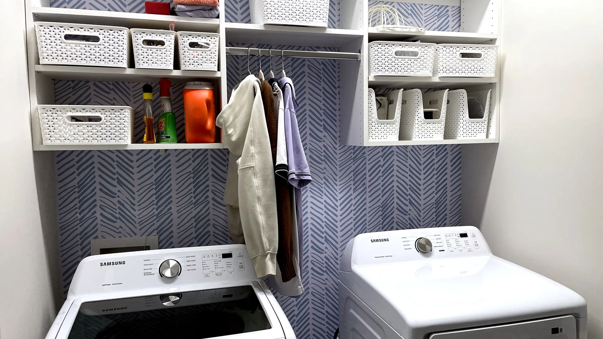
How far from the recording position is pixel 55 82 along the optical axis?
1.76 metres

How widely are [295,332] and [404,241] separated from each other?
750 millimetres

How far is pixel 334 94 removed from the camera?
2.08m

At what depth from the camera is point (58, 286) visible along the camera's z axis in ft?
5.79

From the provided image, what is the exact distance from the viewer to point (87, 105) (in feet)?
4.93

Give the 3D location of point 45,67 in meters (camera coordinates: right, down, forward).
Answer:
(-0.91, -0.36, 1.49)

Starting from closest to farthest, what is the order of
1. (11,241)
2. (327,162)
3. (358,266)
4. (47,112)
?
(11,241), (47,112), (358,266), (327,162)

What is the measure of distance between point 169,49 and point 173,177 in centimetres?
61

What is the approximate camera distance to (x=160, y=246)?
193cm

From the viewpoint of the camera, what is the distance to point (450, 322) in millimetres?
1277

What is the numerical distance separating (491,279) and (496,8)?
1247 millimetres

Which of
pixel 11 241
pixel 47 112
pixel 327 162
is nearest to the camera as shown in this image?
pixel 11 241

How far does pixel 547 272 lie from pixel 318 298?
1.04 metres

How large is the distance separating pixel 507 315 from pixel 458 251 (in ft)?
1.91

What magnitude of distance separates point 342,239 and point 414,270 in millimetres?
505

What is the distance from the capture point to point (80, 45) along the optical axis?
59.1 inches

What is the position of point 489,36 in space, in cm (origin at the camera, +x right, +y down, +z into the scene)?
(88, -62, 197)

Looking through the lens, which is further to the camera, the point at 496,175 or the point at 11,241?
the point at 496,175

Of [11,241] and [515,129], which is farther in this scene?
[515,129]

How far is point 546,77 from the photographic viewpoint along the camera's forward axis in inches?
67.4

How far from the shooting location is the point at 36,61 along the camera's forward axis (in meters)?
1.51

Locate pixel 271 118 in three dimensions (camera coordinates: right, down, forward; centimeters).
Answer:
(-12, -20, 162)

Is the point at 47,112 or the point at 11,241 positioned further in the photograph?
the point at 47,112
